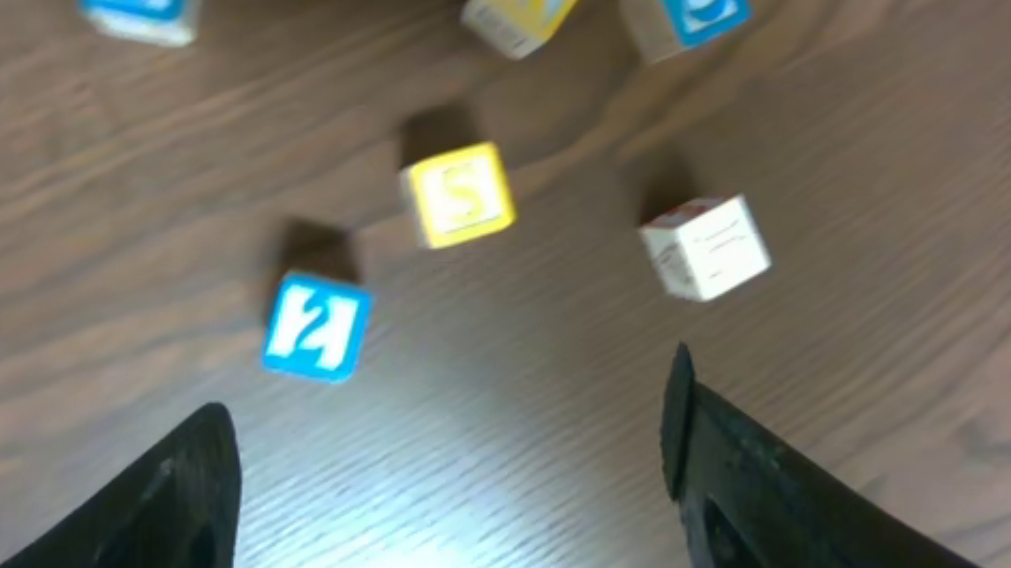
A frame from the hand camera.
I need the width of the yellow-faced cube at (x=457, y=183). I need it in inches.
Somewhere near 1.3 in.
